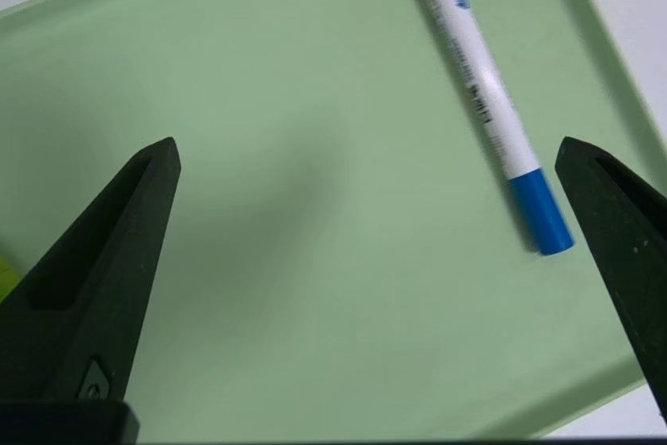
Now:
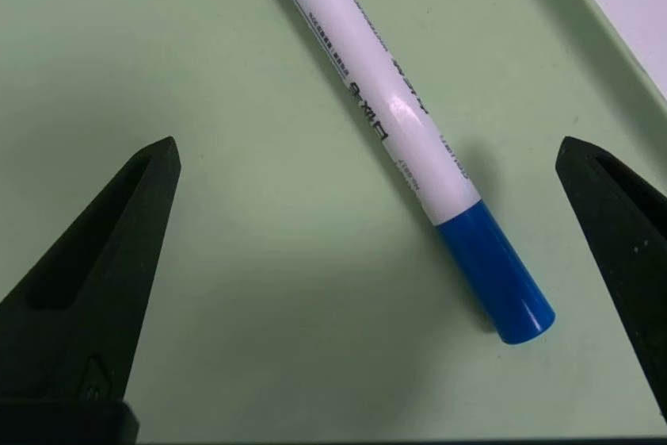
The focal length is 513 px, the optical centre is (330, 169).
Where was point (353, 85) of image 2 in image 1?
[473, 86]
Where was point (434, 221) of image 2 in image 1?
[508, 177]
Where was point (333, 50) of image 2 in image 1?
[464, 63]
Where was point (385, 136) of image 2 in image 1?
[488, 120]
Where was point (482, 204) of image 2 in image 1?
[540, 169]
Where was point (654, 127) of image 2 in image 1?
[648, 142]
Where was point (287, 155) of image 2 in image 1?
[421, 123]
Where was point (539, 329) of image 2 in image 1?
[563, 248]
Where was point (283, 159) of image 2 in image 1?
[418, 125]
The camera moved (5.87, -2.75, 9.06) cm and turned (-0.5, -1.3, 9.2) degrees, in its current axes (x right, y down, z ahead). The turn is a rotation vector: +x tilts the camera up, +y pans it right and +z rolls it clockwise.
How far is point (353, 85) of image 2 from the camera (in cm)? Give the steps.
Match in image 1: (473, 86)
Lens distortion: small
Corrected for the turn = (473, 86) rotated by (0.5, 1.3, -9.2) degrees = (470, 58)
Shift in x = 470 - 353 = 117 px
Pixels from centre = 470 - 330 = 140 px
Depth = (focal length × move right - pixels from centre × move ahead) / shift = (513 × 5.87 - 140 × 9.06) / 117 = (3011.31 - 1268.4) / 117 = 1742.91 / 117 = 14.9 cm
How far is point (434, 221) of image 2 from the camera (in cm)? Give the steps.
Match in image 1: (508, 177)
Lens distortion: small
Corrected for the turn = (508, 177) rotated by (0.5, 1.3, -9.2) degrees = (520, 143)
Shift in x = 520 - 434 = 86 px
Pixels from centre = 520 - 330 = 190 px
Depth = (focal length × move right - pixels from centre × move ahead) / shift = (513 × 5.87 - 190 × 9.06) / 86 = (3011.31 - 1721.4) / 86 = 1289.91 / 86 = 15.0 cm
